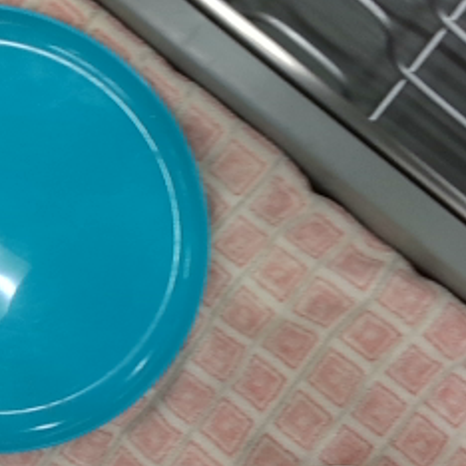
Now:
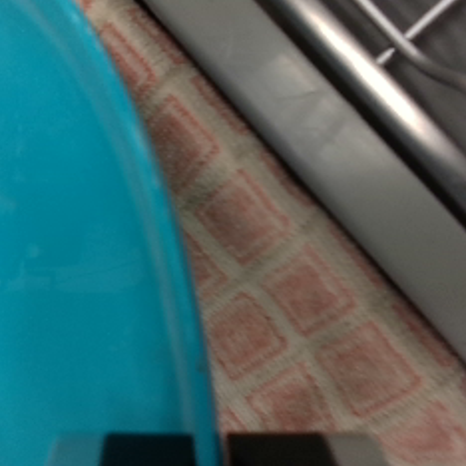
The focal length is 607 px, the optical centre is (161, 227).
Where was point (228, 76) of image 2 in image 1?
[133, 8]
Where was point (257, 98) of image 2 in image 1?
[152, 17]
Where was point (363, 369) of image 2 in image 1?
[234, 168]
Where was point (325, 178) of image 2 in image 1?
[196, 54]
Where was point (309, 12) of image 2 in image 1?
out of view
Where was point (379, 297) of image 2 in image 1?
[234, 124]
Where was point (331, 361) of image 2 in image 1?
[216, 170]
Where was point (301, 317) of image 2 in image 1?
[195, 149]
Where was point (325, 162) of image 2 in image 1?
[194, 46]
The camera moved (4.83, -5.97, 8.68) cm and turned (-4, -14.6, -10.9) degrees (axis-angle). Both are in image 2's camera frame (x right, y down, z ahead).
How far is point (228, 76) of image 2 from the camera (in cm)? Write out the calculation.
Match in image 1: (133, 8)
Lens distortion: small
Corrected for the turn = (133, 8) rotated by (4, 14.6, 10.9) degrees = (339, -35)
Disparity in x = 339 − 228 = 111 px
Pixels from centre = 339 − 161 = 178 px
Depth = (focal length × move right − pixels from centre × move ahead) / disparity = (607 × 4.83 − 178 × 8.68) / 111 = (2931.81 − 1545.04) / 111 = 1386.77 / 111 = 12.5 cm
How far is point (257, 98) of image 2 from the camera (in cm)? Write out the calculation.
Match in image 1: (152, 17)
Lens distortion: small
Corrected for the turn = (152, 17) rotated by (4, 14.6, 10.9) degrees = (358, -23)
Disparity in y = -23 − 98 = -121 px
Pixels from centre = -23 − 227 = -250 px
Depth = (focal length × move down − pixels from centre × move ahead) / disparity = (607 × (-5.97) − (-250) × 8.68) / (-121) = (-3623.79 − (-2170)) / (-121) = -1453.79 / (-121) = 12.0 cm
